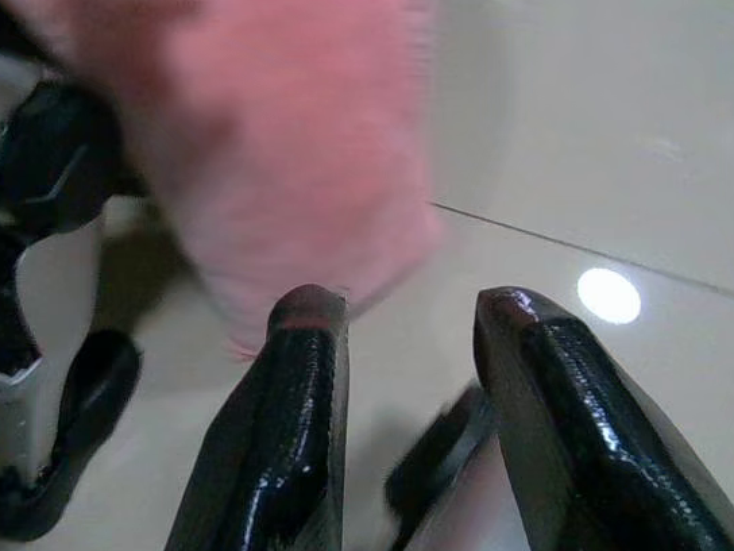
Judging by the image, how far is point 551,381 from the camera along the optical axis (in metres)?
0.068

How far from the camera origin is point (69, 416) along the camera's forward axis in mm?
491

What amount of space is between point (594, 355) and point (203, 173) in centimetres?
31.0

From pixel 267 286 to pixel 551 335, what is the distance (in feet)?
1.245

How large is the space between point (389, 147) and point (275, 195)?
9.0 cm

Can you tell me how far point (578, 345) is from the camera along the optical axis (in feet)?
0.234

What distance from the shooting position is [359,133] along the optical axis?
14.42 inches

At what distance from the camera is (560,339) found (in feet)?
0.237

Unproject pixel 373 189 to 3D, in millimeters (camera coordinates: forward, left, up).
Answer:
(409, -5, 64)

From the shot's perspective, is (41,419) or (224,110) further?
(41,419)

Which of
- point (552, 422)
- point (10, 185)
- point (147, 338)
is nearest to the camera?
point (552, 422)

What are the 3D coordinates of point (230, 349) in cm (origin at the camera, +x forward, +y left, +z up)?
(55.4, 13.7, -7.3)

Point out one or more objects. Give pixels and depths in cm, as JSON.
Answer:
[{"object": "pillow", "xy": [263, 122], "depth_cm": 32.5}]

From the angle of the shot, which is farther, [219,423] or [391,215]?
[391,215]

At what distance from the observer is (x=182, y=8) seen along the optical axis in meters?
0.267

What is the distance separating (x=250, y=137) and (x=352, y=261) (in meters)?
0.161

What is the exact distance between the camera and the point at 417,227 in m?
0.515

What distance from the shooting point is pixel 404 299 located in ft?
1.852
